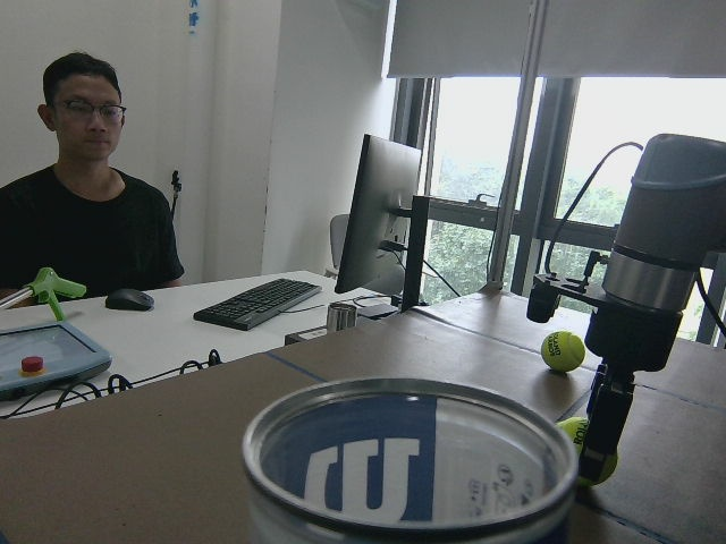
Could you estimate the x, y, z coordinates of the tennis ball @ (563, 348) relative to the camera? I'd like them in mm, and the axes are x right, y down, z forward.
[315, 116, 834]
